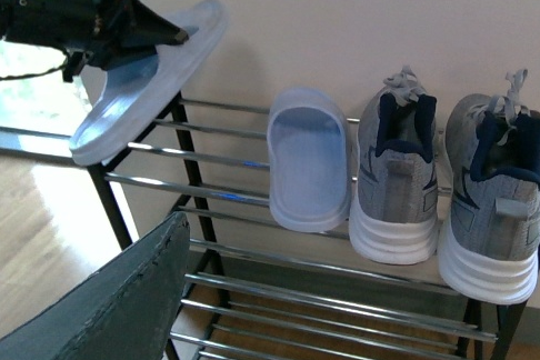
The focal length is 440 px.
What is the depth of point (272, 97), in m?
0.62
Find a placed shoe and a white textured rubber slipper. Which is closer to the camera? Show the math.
Placed shoe: at (395, 215), depth ≈ 37.5 cm
White textured rubber slipper: at (308, 137), depth ≈ 47.3 cm
Depths: 37.5 < 47.3
Closer: placed shoe
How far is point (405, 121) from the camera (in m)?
0.42
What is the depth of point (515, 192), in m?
0.32
